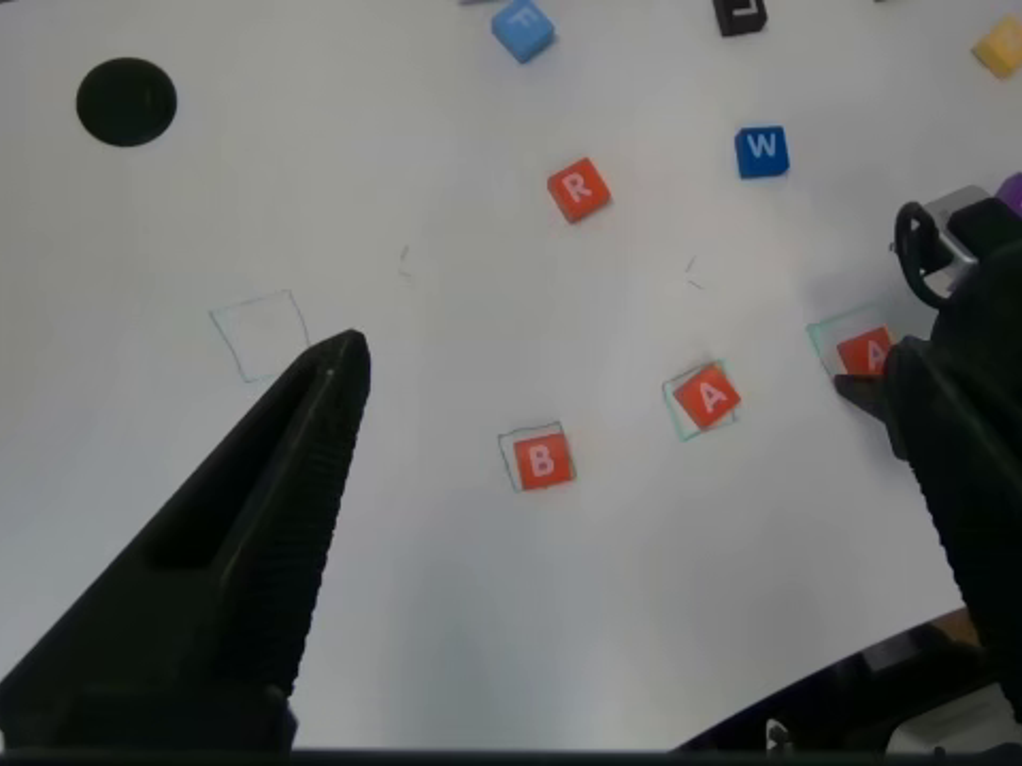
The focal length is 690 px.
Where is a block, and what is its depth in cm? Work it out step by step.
Pixel: (578, 190)
Opposite edges: (565, 168), (591, 211)
Size in the image = √((591 - 565)² + (211 - 168)²) = 50 px
Real size ≈ 3.3 cm
Depth = focal length × real size / size in the image = 690 × 3.3 / 50 = 45.5 cm
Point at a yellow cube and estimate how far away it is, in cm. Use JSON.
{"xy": [1003, 50], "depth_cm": 48.8}
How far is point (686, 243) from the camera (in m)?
0.459
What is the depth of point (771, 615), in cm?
43.6
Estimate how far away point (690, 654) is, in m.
0.427
